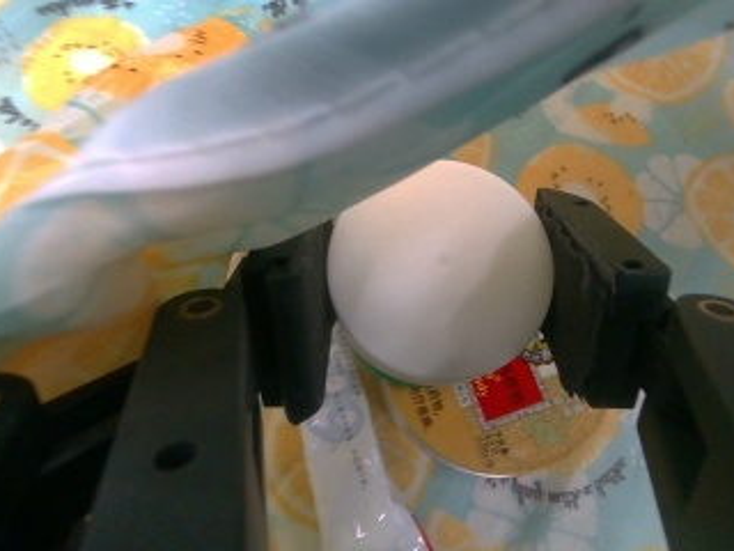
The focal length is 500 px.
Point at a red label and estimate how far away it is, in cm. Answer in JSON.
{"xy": [510, 398], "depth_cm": 13.7}
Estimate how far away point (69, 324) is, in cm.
6.6
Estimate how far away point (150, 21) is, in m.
0.194
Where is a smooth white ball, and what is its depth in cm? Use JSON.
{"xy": [436, 276], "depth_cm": 7.9}
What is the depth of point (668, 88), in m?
0.204
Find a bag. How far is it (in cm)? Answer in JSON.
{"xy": [260, 118], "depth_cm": 5.5}
